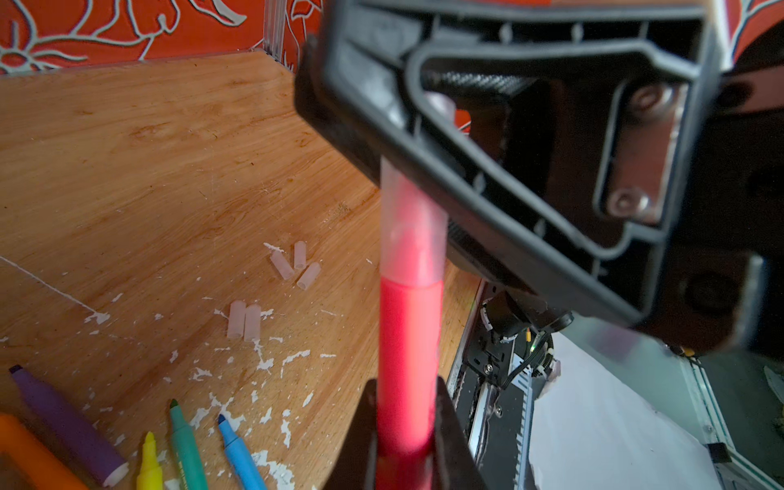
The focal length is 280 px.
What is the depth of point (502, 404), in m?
0.382
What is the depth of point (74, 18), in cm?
40.7
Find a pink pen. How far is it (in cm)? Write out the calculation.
Pixel: (409, 339)
Edges: (379, 323), (440, 325)
Apparent size = √((440 - 379)² + (325 - 323)²) = 61 px
True size ≈ 1.6 cm
Depth = focal length · true size / apparent size = 280 · 1.6 / 61 = 7.3 cm
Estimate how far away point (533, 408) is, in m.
0.398
